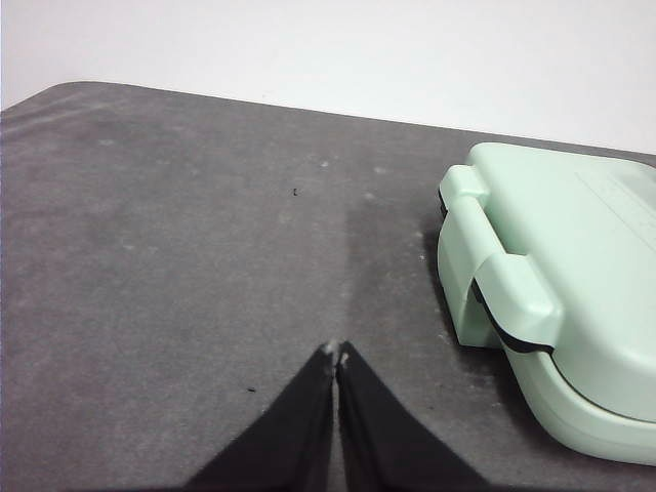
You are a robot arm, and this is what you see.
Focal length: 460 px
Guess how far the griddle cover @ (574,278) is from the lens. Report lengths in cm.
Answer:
Roughly 22.9 cm.
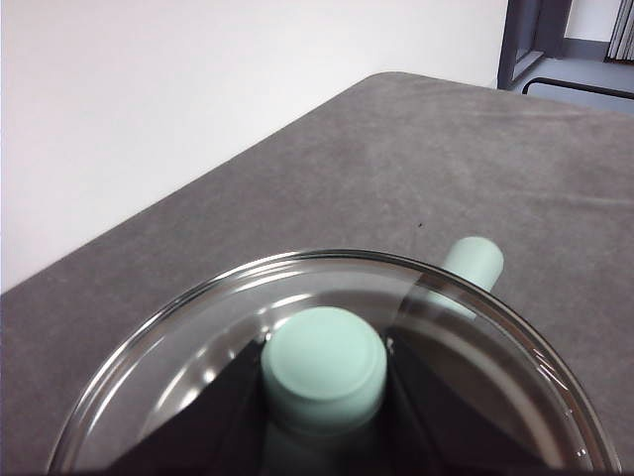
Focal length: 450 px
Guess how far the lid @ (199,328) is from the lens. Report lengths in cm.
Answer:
Roughly 17.0 cm.
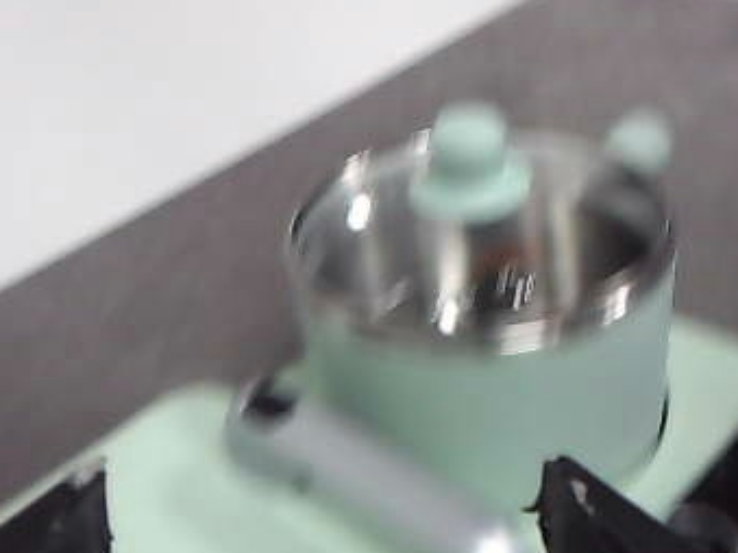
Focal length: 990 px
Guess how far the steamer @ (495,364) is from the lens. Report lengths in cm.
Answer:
Roughly 34.9 cm.
